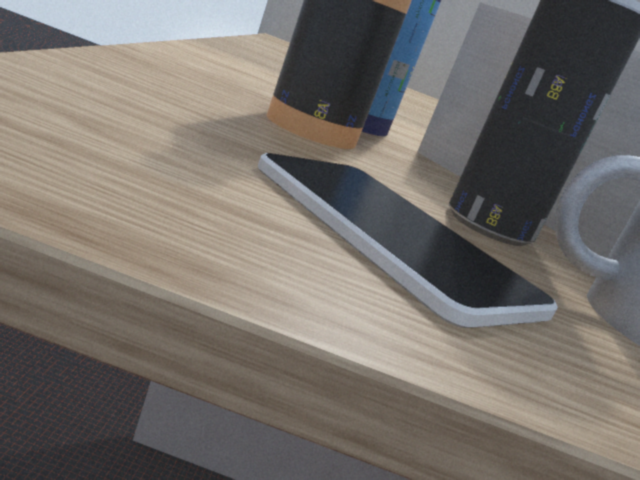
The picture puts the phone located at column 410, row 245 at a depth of 26.0 cm.
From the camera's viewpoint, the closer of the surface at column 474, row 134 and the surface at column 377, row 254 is the surface at column 377, row 254.
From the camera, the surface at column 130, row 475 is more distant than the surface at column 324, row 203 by 94.6 cm.
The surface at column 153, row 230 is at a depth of 20.8 cm.
